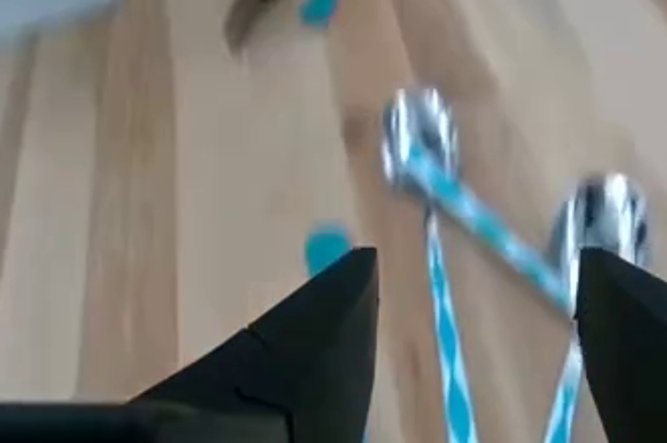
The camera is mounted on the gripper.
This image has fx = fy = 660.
Distance of the teal-handled silverware near (446, 327) from the gripper fingertips, in mm?
Something like 158 mm.
